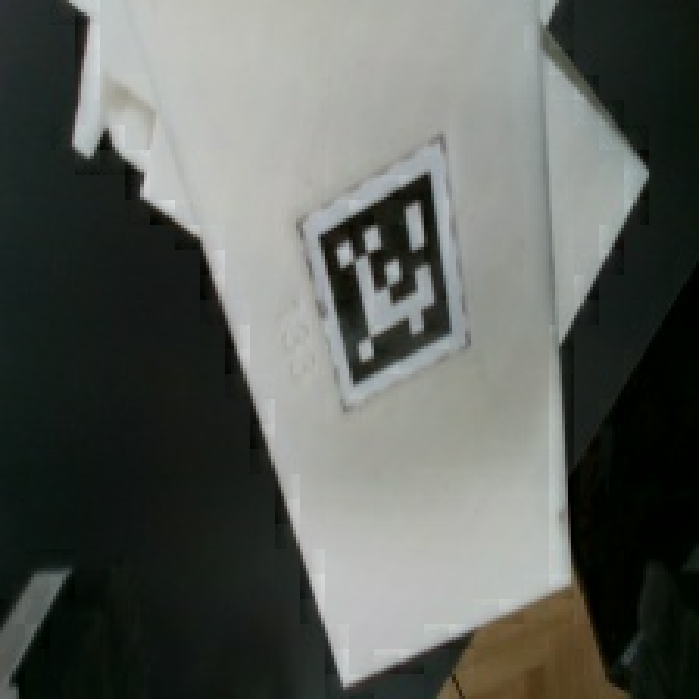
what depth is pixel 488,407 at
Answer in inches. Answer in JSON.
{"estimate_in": 3.8}
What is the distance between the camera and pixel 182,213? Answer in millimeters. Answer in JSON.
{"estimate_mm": 117}
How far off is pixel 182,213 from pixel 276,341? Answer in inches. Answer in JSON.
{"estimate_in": 1.7}
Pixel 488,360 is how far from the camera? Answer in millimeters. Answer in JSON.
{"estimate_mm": 92}
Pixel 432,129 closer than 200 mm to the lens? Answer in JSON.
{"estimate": true}
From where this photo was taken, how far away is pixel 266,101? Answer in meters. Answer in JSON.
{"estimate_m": 0.073}
